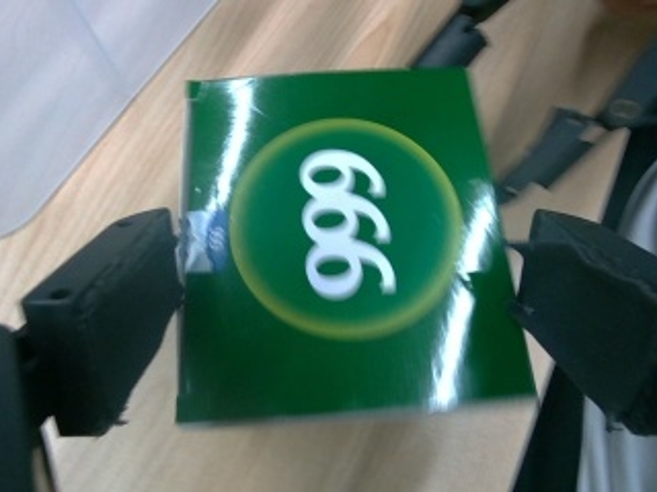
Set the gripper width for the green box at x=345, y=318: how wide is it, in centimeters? 7.3 cm
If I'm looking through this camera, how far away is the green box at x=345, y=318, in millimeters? 97 mm
